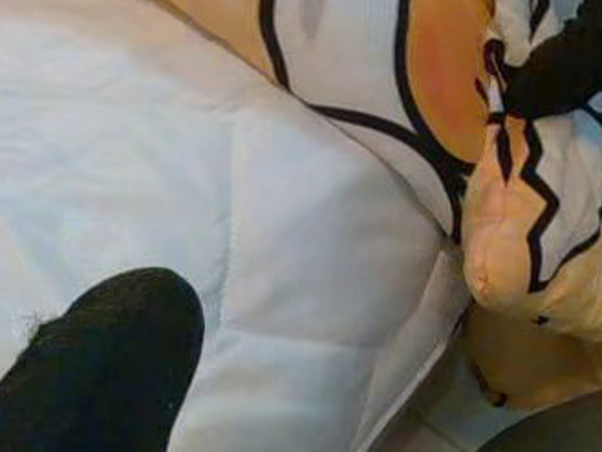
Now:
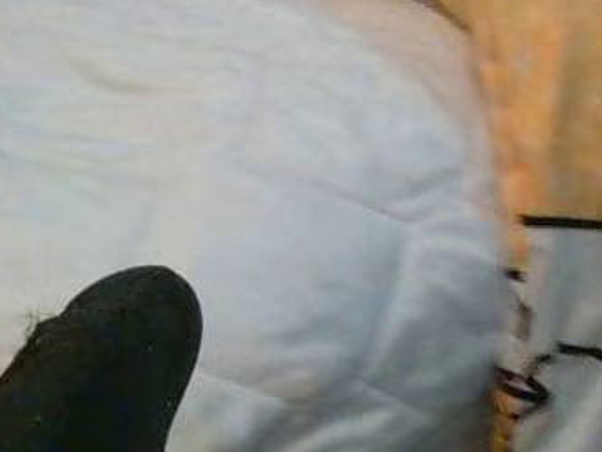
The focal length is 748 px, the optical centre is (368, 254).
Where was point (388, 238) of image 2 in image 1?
hidden
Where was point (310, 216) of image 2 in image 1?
out of view
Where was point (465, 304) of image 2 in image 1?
out of view
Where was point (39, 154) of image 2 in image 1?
out of view
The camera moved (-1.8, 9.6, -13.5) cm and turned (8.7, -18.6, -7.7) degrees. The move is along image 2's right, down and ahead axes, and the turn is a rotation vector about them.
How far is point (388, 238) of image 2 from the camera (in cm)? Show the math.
In image 1: hidden, so can't triangulate
Depth ≈ 37.6 cm
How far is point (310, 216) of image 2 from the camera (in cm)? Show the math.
In image 1: out of view, so can't triangulate
Depth ≈ 36.8 cm
